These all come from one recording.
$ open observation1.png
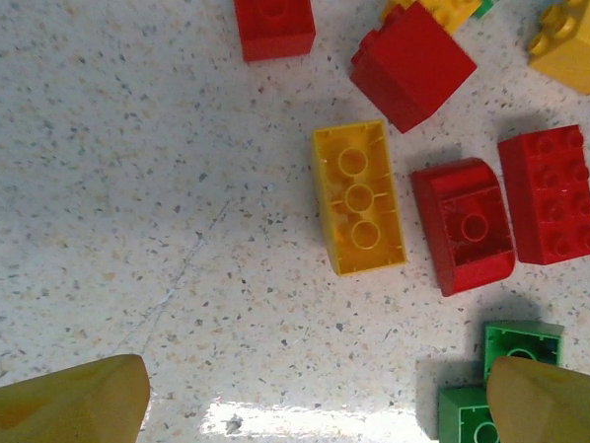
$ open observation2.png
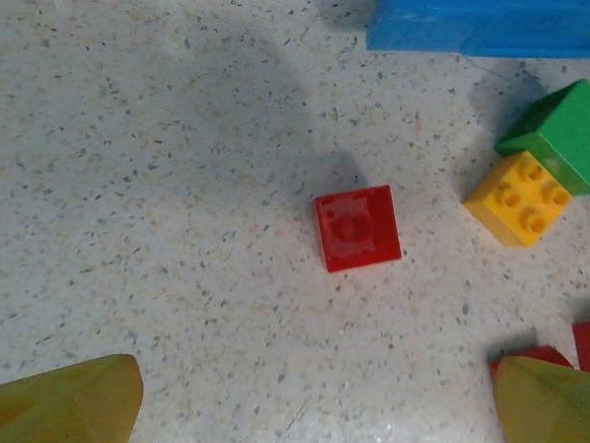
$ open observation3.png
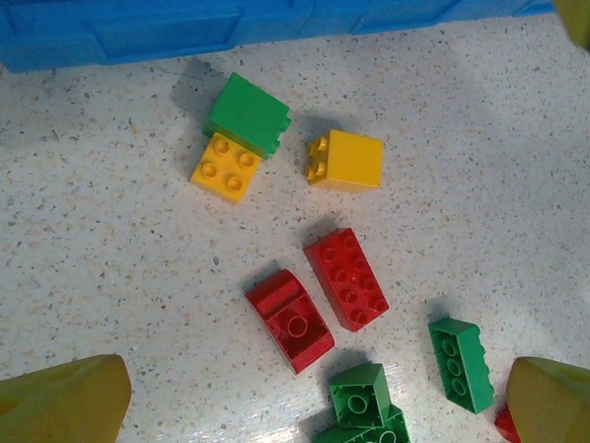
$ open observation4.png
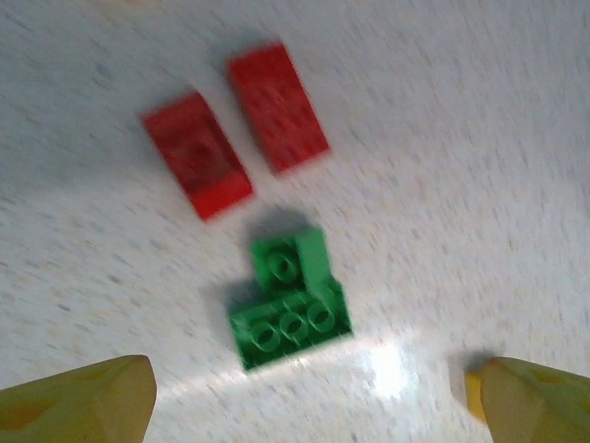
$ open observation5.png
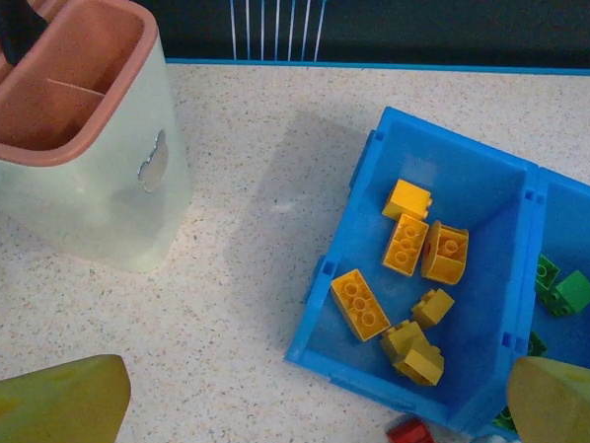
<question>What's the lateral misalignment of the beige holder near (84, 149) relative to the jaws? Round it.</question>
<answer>Left 13 cm.</answer>
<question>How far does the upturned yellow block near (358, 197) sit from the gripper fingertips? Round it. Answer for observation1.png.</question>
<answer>Approx. 9 cm.</answer>
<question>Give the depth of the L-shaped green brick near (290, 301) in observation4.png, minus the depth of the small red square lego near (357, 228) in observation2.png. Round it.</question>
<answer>5 cm.</answer>
